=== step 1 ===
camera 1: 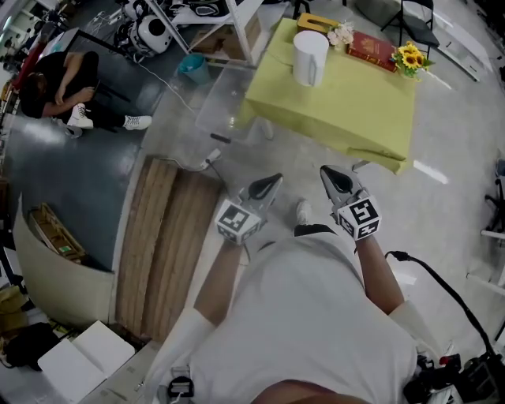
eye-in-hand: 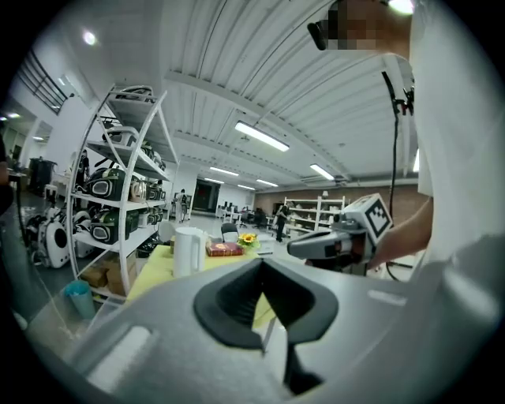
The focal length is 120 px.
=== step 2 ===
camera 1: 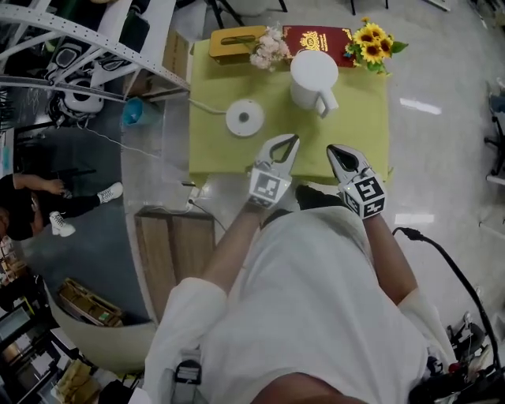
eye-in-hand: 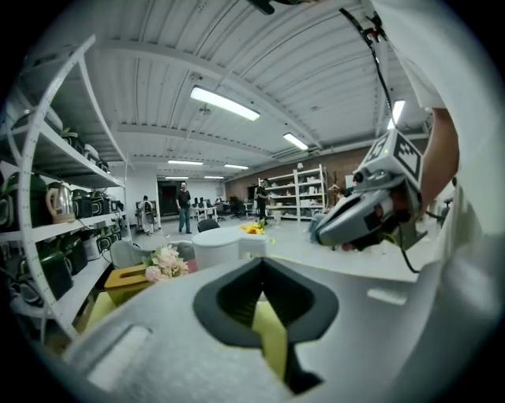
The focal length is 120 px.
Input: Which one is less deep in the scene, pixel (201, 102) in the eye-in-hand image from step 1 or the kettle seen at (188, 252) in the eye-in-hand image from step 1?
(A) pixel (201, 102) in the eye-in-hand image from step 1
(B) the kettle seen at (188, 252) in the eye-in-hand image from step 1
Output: (B)
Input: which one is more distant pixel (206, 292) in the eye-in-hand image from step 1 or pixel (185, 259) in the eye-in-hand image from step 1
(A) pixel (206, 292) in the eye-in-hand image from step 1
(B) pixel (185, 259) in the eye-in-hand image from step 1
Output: (B)
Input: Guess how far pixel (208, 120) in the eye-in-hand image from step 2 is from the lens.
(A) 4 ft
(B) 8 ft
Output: (B)
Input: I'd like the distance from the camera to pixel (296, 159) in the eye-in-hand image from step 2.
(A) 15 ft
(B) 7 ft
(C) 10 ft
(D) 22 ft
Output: (A)
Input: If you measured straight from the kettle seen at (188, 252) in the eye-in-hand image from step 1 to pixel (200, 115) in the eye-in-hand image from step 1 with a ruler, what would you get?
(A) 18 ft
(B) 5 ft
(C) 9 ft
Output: (C)
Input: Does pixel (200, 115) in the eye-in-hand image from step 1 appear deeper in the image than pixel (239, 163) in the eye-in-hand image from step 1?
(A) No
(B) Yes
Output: (A)
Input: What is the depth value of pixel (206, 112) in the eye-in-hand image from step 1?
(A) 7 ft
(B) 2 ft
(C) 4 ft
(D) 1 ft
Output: (A)
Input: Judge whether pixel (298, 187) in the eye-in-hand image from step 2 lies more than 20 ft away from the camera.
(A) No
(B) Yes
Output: (A)
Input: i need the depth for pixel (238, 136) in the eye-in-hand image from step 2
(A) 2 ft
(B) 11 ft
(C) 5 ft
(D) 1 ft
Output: (B)
